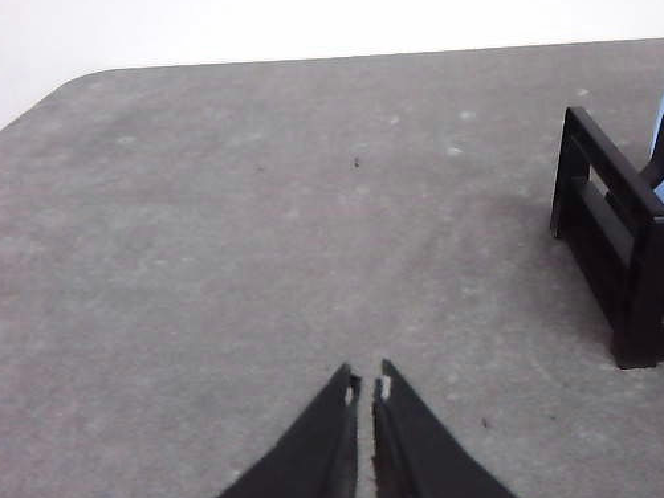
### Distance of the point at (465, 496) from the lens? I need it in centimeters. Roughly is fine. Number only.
8

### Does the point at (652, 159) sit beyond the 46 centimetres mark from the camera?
Nope

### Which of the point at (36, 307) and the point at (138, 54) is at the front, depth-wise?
point at (36, 307)

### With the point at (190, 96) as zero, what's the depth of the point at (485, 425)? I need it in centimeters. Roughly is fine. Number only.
-39

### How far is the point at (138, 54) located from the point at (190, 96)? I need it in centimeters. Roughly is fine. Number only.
14

